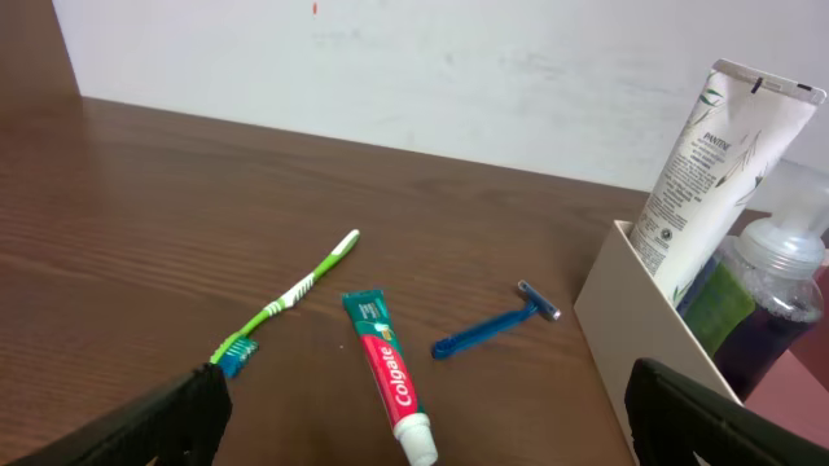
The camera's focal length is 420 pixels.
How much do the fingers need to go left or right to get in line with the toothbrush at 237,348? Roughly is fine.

Left by 0.12 metres

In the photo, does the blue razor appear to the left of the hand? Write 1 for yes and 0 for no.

0

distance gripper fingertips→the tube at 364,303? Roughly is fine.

About 0.23 metres

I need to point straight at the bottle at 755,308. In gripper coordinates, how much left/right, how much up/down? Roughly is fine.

Right by 0.21 metres; down by 0.08 metres

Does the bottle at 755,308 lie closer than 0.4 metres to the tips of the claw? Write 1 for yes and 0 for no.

1

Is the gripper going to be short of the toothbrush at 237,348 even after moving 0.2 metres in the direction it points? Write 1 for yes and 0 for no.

0

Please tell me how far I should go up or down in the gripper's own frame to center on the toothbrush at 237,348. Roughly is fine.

Down by 0.12 metres

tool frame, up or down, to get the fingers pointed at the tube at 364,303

Down

